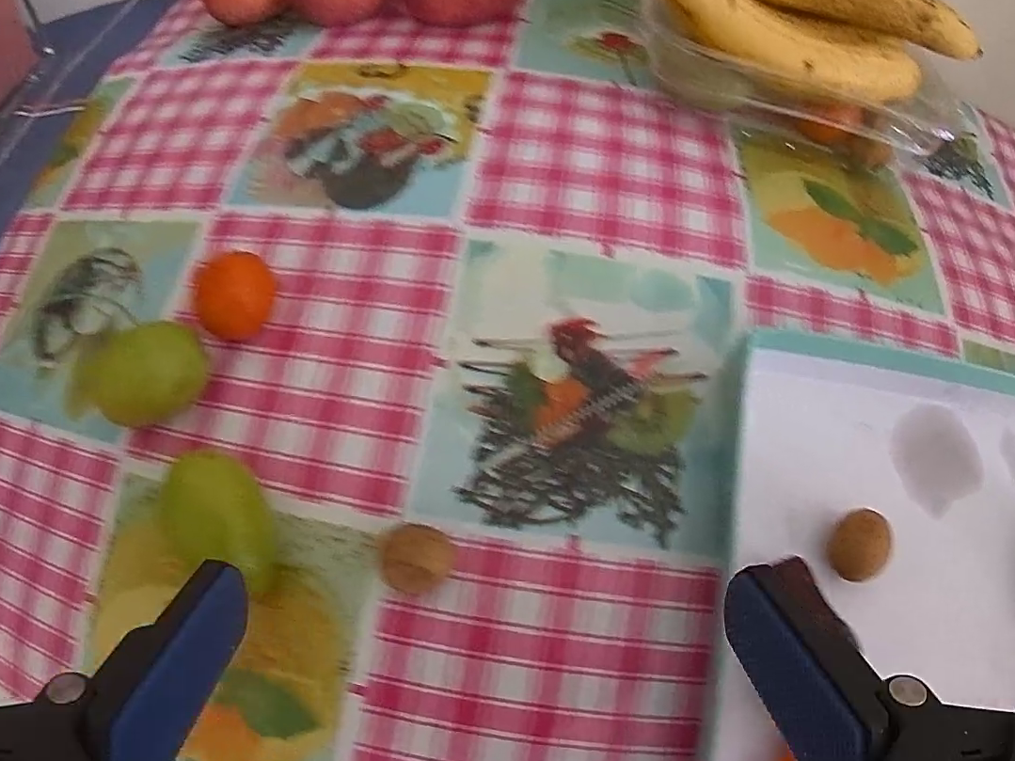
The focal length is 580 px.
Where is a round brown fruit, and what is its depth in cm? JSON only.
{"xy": [418, 558], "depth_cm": 17.1}
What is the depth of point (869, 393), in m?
0.200
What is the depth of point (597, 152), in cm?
25.1
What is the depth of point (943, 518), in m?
0.182
